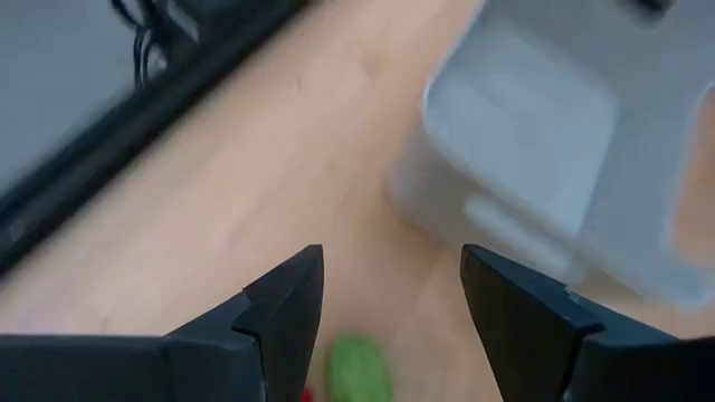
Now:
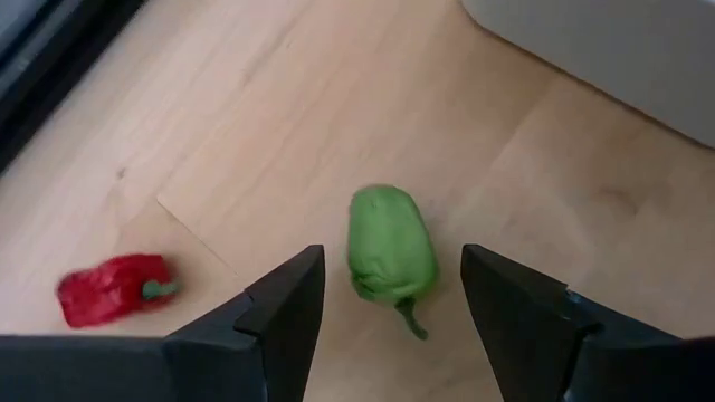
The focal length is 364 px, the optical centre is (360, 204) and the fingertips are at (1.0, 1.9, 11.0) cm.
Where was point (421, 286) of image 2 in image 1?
out of view
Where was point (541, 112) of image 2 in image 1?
[437, 274]
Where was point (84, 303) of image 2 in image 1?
out of view
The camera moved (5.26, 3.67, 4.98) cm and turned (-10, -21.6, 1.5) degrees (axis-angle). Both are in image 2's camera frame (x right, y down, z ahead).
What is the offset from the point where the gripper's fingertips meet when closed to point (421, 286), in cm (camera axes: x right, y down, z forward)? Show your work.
Same point in image 1: out of view, so can't triangulate
Depth: about 10.2 cm
Right of the camera = (x - centre x) * depth / focal length = (421 - 360) * 10.2 / 364 = 1.7 cm
Down from the camera = (y - centre y) * depth / focal length = (286 - 204) * 10.2 / 364 = 2.3 cm
From the fingertips = (right, down, depth) - fingertips = (1.7, 2.3, 10.2) - (1.0, 1.9, 11.0) = (0.7, 0.4, -0.8) cm
Between the fingers? yes
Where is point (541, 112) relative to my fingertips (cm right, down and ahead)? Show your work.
Same point in image 1: (437, 274)
Lens distortion: small
Corrected for the turn = (437, 274) rotated by (10, 21.6, -1.5) degrees = (600, 211)
Shift in y = 211 - 112 = 99 px
Pixels from centre = 211 - 204 = 7 px
Depth = (focal length * move down - pixels from centre * move ahead) / shift = (364 * 3.67 - 7 * 4.98) / 99 = (1335.88 - 34.86) / 99 = 1301.02 / 99 = 13.1 cm
Right of the camera = (x - centre x) * depth / focal length = (541 - 360) * 13.1 / 364 = 6.5 cm
Down from the camera = (y - centre y) * depth / focal length = (112 - 204) * 13.1 / 364 = -3.3 cm
From the fingertips = (right, down, depth) - fingertips = (6.5, -3.3, 13.1) - (1.0, 1.9, 11.0) = (5.5, -5.2, 2.1) cm
Between the fingers? no
